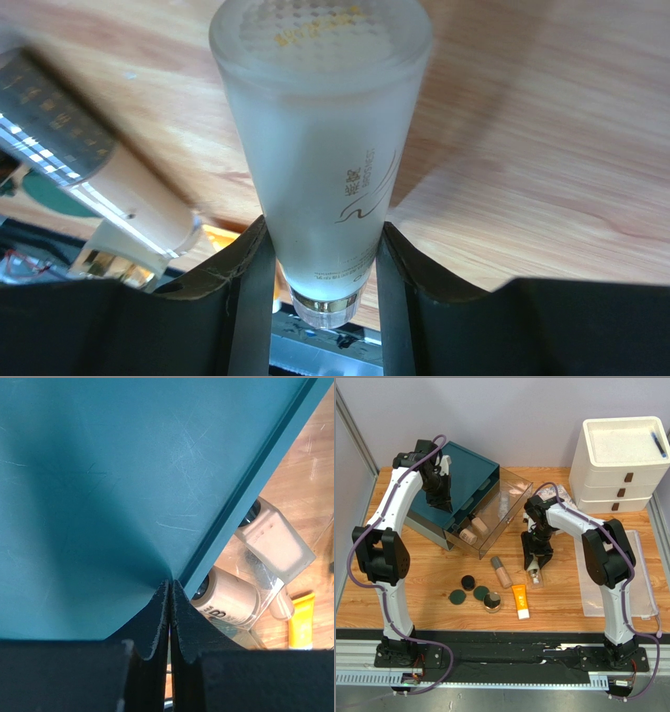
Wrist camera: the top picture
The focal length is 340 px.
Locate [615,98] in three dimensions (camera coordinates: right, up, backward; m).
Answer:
(0.072, 0.022, -0.085)

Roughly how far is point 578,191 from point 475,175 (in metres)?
0.034

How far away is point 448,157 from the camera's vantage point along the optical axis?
0.116 meters

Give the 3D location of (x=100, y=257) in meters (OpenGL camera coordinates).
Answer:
(-0.155, -0.048, -0.224)

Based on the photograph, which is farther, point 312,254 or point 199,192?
point 199,192

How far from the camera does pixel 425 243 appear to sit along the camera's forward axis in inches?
6.62

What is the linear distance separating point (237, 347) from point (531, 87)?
0.325ft

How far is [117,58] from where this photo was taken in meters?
0.118

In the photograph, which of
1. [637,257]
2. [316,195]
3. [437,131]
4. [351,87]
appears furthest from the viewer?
[637,257]

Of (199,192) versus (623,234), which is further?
(199,192)

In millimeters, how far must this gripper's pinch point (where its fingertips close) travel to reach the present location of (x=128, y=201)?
97

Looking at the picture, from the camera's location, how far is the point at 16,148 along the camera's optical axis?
0.431ft

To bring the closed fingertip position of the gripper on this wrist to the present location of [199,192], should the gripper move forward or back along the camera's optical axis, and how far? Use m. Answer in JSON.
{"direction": "forward", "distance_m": 0.036}

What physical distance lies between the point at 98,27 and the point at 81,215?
184mm

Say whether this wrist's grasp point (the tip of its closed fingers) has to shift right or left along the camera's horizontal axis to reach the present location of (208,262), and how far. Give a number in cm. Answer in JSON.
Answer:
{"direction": "left", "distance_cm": 3.4}

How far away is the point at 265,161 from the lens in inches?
3.13

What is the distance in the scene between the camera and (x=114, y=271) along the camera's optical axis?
0.734ft

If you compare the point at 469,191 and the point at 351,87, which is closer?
the point at 351,87

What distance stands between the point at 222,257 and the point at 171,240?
10.6cm

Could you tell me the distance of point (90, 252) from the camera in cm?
22.6

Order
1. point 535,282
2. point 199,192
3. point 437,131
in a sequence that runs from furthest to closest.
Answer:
point 199,192, point 437,131, point 535,282

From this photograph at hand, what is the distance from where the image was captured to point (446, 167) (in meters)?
0.121

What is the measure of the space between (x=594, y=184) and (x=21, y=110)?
201 millimetres

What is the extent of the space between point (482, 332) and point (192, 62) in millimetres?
111

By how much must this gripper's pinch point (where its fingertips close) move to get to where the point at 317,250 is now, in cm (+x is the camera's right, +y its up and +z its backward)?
(-0.4, -0.3, 4.2)

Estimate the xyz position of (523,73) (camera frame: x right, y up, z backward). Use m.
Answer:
(0.049, 0.029, -0.085)

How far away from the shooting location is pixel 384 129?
0.073m
